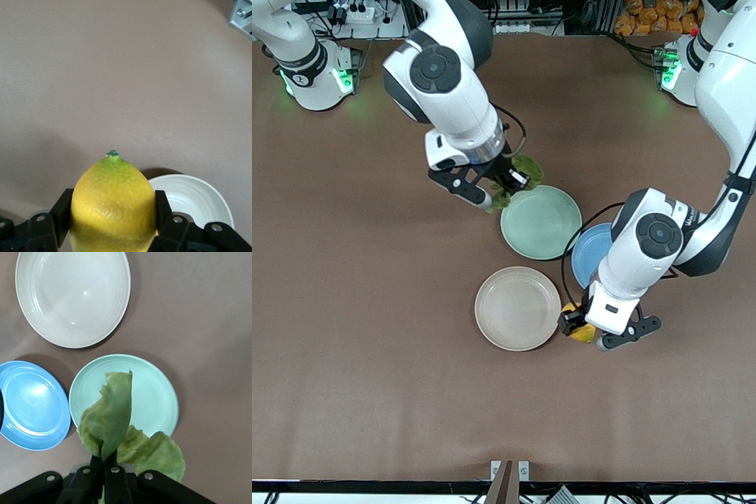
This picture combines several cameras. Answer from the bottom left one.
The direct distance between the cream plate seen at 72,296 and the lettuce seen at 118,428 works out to 0.28 m.
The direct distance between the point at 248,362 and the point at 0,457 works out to 0.58 m.
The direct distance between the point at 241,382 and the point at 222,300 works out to 0.13 m.
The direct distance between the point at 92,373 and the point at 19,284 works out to 0.19 m.
